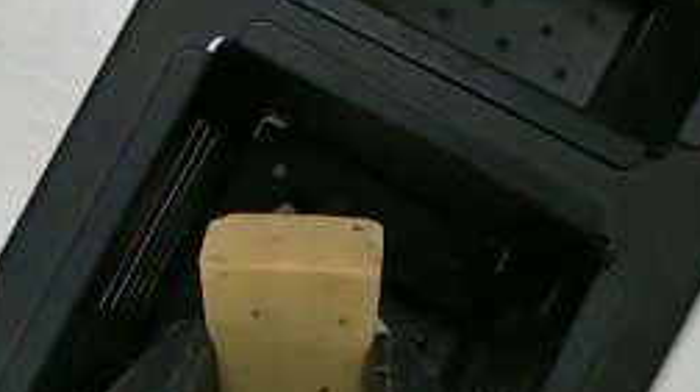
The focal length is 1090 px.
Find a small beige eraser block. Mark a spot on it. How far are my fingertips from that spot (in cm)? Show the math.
Where the fingertips would meet: pixel (288, 349), depth ≈ 14.9 cm
Small beige eraser block: pixel (293, 279), depth ≈ 13.5 cm
Forward = object depth − fingertip depth = 13.5 − 14.9 = -1.4 cm
Right of the fingertips ≈ 0.1 cm
Down from the fingertips ≈ -1.0 cm
Total distance = √(forward² + right² + down²) = √((-1.4)² + 0.1² + (-1.0)²) = 1.7 cm
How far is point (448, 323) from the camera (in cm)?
28.8
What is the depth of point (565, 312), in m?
0.189
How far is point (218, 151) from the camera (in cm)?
24.6
